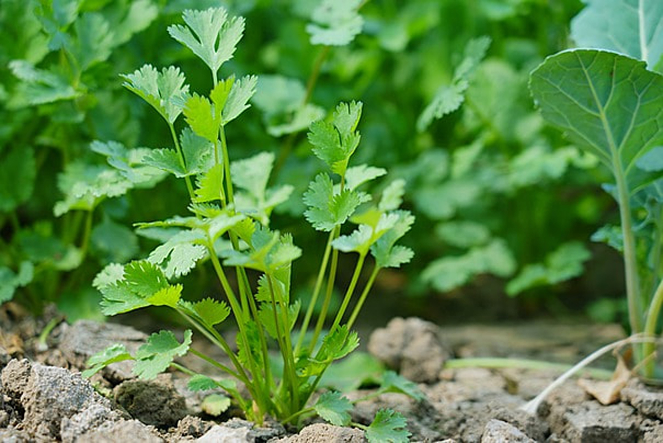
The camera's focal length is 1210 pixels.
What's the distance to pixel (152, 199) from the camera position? 75.6 centimeters
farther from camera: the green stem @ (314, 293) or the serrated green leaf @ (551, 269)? The serrated green leaf
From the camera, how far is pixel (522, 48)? 85.7 centimeters
